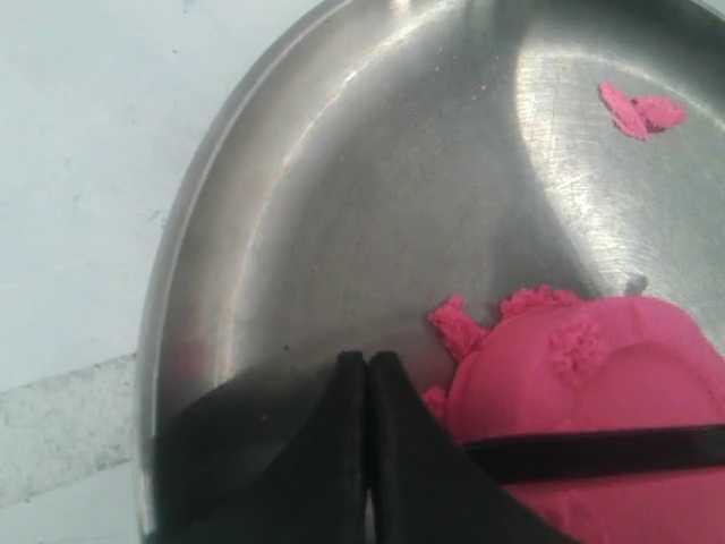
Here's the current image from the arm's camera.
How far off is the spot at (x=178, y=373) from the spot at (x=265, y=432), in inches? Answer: 0.9
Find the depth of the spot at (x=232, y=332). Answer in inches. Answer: 4.7
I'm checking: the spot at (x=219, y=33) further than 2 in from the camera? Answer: yes
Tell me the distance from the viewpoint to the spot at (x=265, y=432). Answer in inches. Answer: 4.5
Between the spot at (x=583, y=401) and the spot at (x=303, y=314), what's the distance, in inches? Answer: 2.4
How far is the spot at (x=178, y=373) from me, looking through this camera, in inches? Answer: 4.3
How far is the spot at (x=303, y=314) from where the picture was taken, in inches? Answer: 5.0
